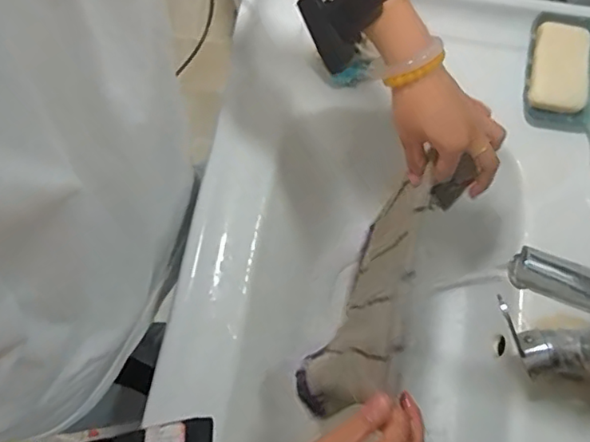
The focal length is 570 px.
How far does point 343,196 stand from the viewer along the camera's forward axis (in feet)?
2.28

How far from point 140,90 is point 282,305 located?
1.215 ft

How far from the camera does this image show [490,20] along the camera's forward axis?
0.68m

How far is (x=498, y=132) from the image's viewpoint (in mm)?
522

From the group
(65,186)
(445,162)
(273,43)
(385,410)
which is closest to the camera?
(65,186)

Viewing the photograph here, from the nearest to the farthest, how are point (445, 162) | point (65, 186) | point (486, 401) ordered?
point (65, 186) → point (445, 162) → point (486, 401)

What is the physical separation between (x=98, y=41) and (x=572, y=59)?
20.98 inches

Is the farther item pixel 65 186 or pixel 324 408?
pixel 324 408

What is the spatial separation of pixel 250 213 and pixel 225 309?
0.11m

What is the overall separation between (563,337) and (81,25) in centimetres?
45.6

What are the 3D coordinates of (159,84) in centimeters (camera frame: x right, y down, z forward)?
(-9.1, -9.2, 38.7)

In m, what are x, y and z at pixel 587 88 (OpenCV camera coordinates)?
(0.327, -0.148, 0.631)

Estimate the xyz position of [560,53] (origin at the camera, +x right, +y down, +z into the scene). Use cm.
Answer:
(30.2, -19.1, 64.2)

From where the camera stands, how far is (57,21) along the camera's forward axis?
28.6cm

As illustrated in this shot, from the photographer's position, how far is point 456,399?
65.1 cm

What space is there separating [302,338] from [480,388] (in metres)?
0.21

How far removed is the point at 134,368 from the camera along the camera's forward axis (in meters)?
0.66

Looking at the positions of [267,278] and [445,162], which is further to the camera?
[267,278]

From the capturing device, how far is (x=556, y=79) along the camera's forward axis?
0.64 metres

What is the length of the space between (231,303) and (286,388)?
128mm

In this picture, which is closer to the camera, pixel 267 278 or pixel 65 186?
pixel 65 186

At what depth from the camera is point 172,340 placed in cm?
57.6

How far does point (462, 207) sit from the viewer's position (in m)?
0.66
